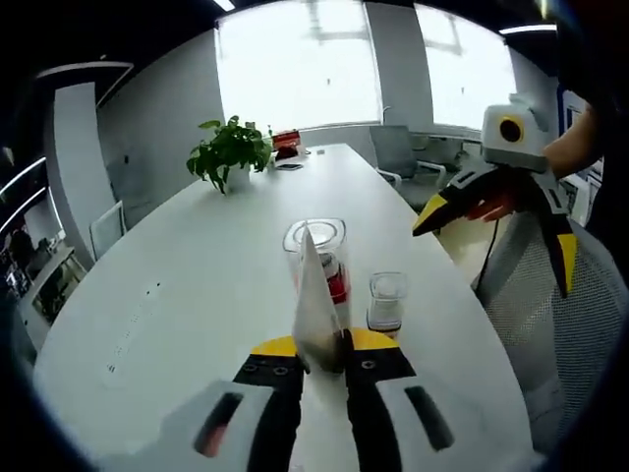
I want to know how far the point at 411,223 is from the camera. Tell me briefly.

It's roughly 0.44m from the lens.

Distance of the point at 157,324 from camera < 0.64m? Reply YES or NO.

YES

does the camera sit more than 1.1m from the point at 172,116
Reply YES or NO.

YES

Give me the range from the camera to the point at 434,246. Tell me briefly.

It's roughly 0.36m from the lens.

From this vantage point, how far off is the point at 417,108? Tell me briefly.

I'd estimate 1.91m.

